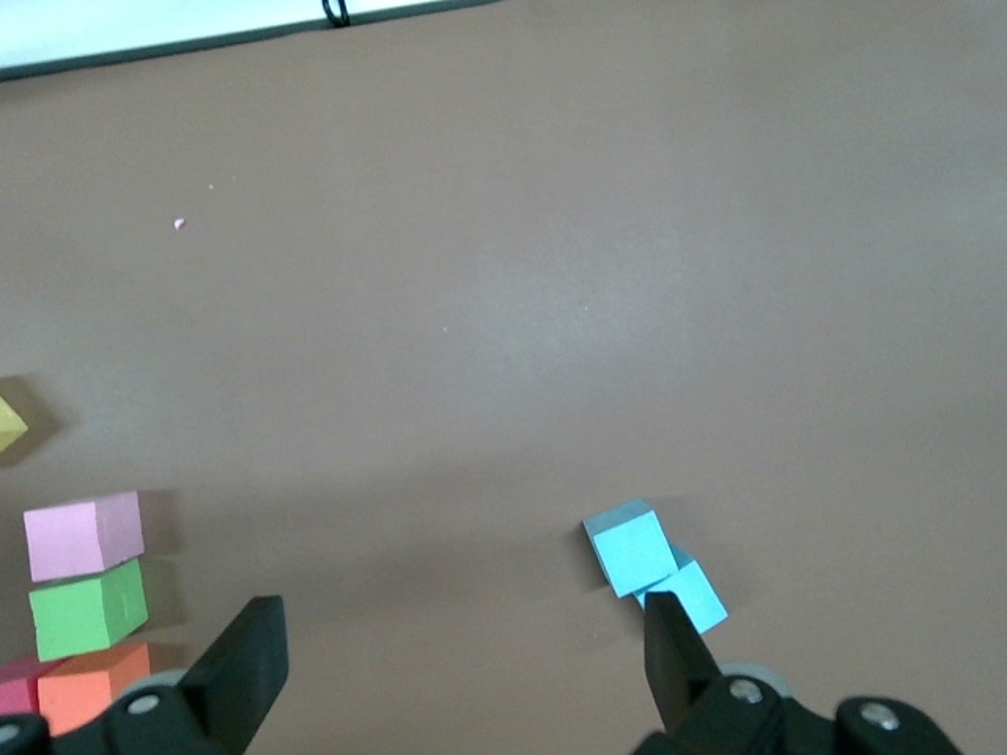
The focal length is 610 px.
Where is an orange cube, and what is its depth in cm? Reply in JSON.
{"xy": [82, 685], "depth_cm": 51.0}
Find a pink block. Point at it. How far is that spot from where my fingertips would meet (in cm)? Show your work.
Where the fingertips would meet: at (467, 601), depth: about 16.4 cm
Pink block: at (79, 538), depth: about 50.7 cm
Forward = object depth - fingertip depth = 50.7 - 16.4 = 34.3 cm
Right of the fingertips: about -34.9 cm
Down from the fingertips: about 7.4 cm
Straight-line distance = sqrt(forward^2 + right^2 + down^2) = sqrt(34.3^2 + (-34.9)^2 + 7.4^2) = 49.5 cm
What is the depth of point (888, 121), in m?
0.599
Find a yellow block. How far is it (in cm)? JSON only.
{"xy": [11, 425], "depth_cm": 54.9}
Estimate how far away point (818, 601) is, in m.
0.593
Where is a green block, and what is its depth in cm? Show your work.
Location: (85, 614)
Edge pixels: (79, 579), (100, 648)
Size in pixels = sqrt((100 - 79)^2 + (648 - 579)^2) = 72 px
Actual size: about 6.1 cm
Distance from the camera = focal length * actual size / size in pixels = 610 * 6.1 / 72 = 51.7 cm
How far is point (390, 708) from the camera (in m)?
0.579
